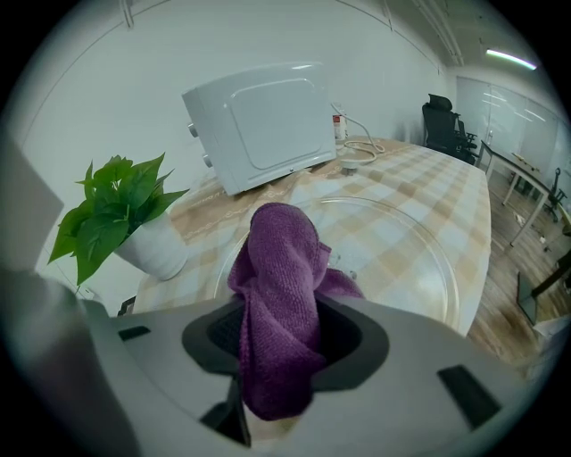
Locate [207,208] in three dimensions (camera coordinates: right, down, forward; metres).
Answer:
(-0.200, -0.049, 0.319)

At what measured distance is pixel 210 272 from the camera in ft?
0.548

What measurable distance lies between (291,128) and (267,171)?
10.9 cm

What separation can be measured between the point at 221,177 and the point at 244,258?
233 millimetres

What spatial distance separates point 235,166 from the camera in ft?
0.856

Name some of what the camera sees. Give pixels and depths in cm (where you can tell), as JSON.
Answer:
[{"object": "plate", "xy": [419, 268]}, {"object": "cloth", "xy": [279, 309], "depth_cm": 6.9}]

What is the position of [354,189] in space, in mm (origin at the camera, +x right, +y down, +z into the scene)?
(128, -69, 227)

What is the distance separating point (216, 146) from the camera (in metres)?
0.224

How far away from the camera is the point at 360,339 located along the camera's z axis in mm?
43

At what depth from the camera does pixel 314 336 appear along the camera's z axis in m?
0.065

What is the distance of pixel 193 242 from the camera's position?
0.766 feet

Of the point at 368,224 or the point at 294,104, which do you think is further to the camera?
the point at 294,104

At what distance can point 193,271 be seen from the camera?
0.177 m

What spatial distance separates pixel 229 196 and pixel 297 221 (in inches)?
11.44

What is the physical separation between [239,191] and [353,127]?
1.422 metres

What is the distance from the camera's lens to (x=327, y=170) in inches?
12.26

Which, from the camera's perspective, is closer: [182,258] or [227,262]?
[227,262]

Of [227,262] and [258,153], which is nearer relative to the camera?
[227,262]
